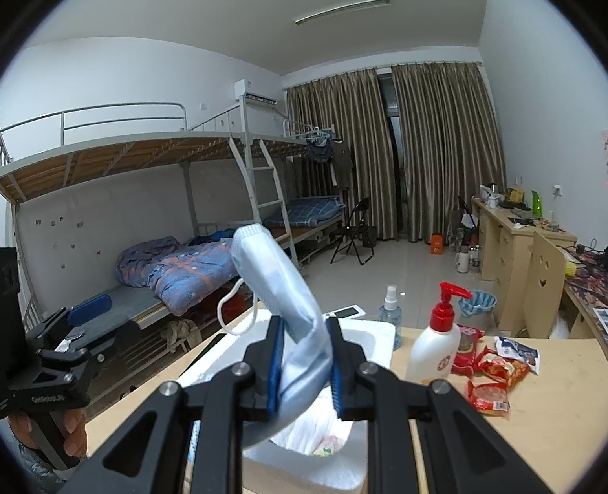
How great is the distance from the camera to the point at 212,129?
257.9cm

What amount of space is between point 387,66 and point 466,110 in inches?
53.11

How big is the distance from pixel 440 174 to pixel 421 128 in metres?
0.70

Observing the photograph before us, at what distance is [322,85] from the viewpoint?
334.2cm

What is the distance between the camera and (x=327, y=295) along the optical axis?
2.19m

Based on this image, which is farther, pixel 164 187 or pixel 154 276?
pixel 164 187

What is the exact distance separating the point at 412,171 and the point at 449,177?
0.56m

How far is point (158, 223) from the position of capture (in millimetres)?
2116

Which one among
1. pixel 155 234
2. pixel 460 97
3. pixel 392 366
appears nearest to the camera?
pixel 392 366

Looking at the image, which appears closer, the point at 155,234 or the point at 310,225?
the point at 155,234

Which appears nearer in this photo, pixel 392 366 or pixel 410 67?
pixel 392 366

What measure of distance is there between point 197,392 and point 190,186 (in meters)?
2.75

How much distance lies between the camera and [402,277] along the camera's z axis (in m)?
2.34

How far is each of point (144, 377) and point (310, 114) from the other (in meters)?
4.11

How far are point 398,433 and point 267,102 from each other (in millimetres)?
4044

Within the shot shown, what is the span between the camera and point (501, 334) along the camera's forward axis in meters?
1.15

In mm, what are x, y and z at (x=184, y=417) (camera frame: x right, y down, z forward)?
(-40, 56, 58)

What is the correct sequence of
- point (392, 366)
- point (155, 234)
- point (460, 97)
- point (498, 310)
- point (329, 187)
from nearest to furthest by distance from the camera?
1. point (392, 366)
2. point (498, 310)
3. point (155, 234)
4. point (460, 97)
5. point (329, 187)

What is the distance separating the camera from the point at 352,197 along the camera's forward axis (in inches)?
145.01

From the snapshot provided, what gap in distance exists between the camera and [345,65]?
3.06 meters

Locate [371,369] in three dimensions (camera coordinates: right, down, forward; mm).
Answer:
(23, 42, 72)

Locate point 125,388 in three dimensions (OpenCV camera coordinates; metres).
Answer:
(-1.134, 0.867, 1.001)

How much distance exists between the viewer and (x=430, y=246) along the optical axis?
2.87 metres
